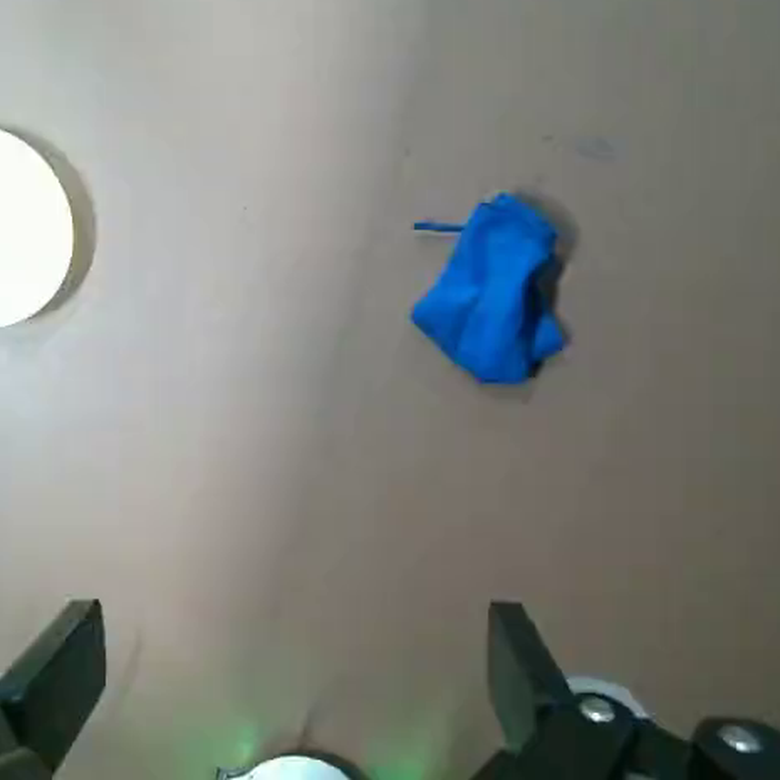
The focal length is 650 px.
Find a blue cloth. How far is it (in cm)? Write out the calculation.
Pixel: (485, 311)
Opposite edges: (478, 205), (492, 381)
Size in the image = √((492 - 478)² + (381 - 205)²) = 177 px
Physical size ≈ 15.4 cm
Distance = focal length × physical size / size in the image = 650 × 15.4 / 177 = 56.6 cm
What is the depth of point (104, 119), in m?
0.594
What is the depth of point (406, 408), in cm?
62.3
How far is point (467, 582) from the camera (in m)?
0.653
